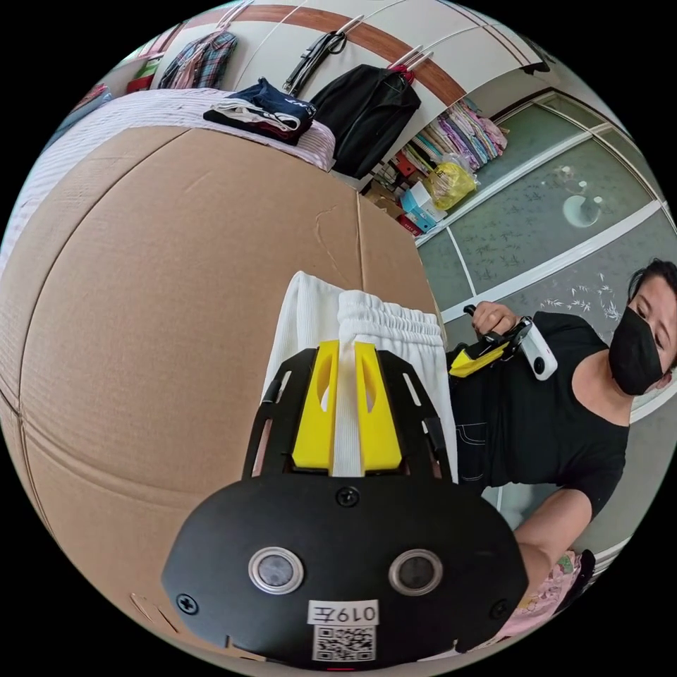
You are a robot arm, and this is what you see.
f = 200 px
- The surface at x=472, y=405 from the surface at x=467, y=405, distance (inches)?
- About 0.6 in
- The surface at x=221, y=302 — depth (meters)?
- About 0.249 m
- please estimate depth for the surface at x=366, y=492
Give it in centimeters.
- About 4.8 cm
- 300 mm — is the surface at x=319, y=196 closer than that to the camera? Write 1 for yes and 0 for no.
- 0
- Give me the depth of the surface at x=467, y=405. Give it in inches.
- About 19.9 in
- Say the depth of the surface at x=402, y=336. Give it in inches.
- About 12.8 in
